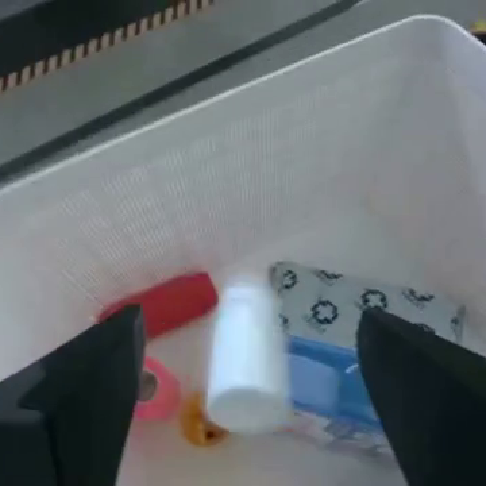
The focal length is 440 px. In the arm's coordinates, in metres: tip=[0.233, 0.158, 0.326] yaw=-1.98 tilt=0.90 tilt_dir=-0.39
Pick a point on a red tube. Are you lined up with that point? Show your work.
Red tube: pixel (168, 305)
Where the gripper would land if lowered vertically: (236, 459)
Offset right in the picture ≈ -0.061 m
Offset up in the picture ≈ 0.131 m
Picture right, in the arm's axes = (cos(yaw), sin(yaw)) = (cos(-1.98), sin(-1.98)) = (-0.398, -0.917)
Picture up, in the arm's axes = (-sin(yaw), cos(yaw)) = (0.917, -0.398)
Move = offset right × picture right + offset up × picture up = -0.061 × (-0.398, -0.917) + 0.131 × (0.917, -0.398) = (0.144, 0.004) m
New position = tip + move = (0.233, 0.158) + (0.144, 0.004) = (0.377, 0.162) m
Length of the move = √(0.144² + 0.004²) = 0.144 m
Lined up (within 0.02 m)? 0.144 ≥ 0.02, so no
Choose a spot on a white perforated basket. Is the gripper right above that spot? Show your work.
White perforated basket: pixel (316, 162)
Where the gripper would land if lowered vertically: (236, 459)
Offset right in the picture ≈ 0.079 m
Offset up in the picture ≈ 0.235 m
Picture right, in the arm's axes = (cos(yaw), sin(yaw)) = (cos(-1.98), sin(-1.98)) = (-0.398, -0.917)
Picture up, in the arm's axes = (-sin(yaw), cos(yaw)) = (0.917, -0.398)
Move = offset right × picture right + offset up × picture up = 0.079 × (-0.398, -0.917) + 0.235 × (0.917, -0.398) = (0.184, -0.166) m
New position = tip + move = (0.233, 0.158) + (0.184, -0.166) = (0.417, -0.008) m
Length of the move = √(0.184² + (-0.166)²) = 0.248 m
Lined up (within 0.02 m)? 0.248 ≥ 0.02, so no
